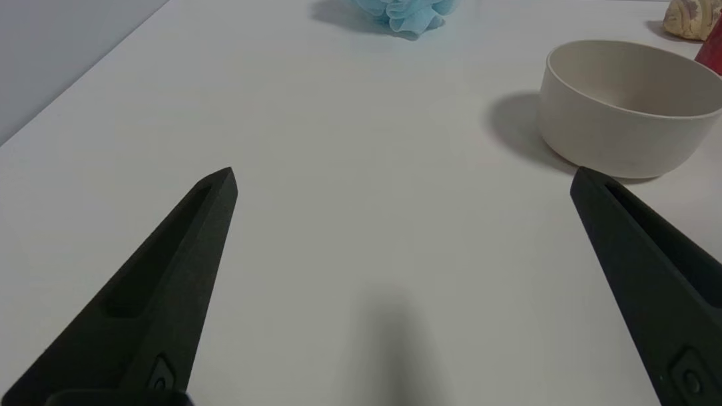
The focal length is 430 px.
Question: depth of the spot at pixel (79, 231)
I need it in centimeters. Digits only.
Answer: 25.2

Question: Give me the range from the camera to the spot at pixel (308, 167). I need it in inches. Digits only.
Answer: 11.5

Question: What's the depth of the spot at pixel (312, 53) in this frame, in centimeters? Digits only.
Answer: 43.3

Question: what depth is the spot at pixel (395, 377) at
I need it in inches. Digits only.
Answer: 7.4

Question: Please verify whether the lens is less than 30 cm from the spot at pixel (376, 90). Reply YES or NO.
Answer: NO

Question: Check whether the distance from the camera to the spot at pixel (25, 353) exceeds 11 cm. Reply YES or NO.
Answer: YES

